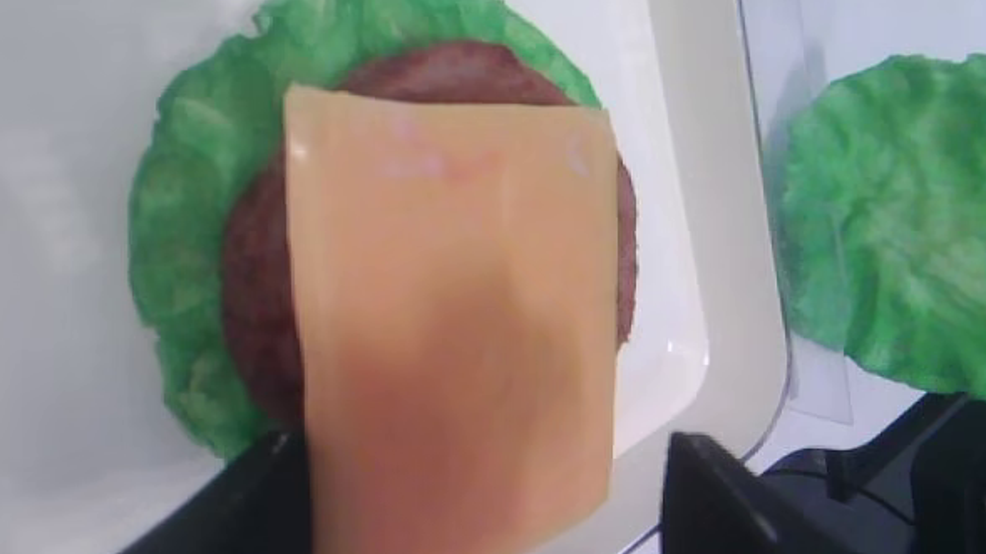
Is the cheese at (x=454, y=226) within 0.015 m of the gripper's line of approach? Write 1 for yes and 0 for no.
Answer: 0
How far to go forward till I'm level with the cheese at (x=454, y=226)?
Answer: 2.4 cm.
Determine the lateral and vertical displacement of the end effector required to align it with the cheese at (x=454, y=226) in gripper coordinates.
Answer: 0.6 cm left; 2.9 cm up.
